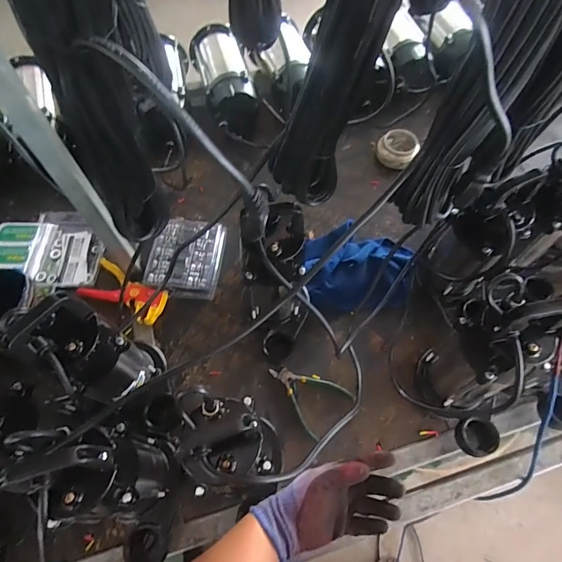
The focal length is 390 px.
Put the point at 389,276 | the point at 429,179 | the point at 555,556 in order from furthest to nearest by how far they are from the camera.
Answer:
the point at 555,556, the point at 389,276, the point at 429,179

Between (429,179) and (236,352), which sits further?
(236,352)

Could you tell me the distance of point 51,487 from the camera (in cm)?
36.9

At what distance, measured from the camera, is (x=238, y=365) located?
0.69m

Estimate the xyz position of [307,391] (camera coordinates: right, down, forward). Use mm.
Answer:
(47, 191, 674)

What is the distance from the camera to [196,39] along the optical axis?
985mm

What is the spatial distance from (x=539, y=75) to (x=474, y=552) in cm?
139.9

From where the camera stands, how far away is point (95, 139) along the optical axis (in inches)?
11.12

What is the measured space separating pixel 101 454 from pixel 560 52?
21.51 inches

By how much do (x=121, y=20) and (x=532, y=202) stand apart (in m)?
0.61

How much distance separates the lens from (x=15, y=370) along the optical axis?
69.4 cm

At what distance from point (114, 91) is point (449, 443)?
672 millimetres

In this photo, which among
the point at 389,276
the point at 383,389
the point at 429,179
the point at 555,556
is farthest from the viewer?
the point at 555,556

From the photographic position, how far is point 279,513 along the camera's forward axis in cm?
46.8

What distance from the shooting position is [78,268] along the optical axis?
77.1 centimetres

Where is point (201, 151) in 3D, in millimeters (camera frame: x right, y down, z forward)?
(-194, -315, 947)

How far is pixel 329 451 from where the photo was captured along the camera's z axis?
626 millimetres

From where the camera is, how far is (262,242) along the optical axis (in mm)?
508

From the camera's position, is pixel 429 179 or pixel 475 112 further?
pixel 429 179

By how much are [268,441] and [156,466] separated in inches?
6.45

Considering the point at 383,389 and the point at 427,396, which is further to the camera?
the point at 383,389

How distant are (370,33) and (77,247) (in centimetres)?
71.9

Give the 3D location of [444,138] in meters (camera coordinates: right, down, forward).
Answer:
(0.138, -0.120, 0.329)
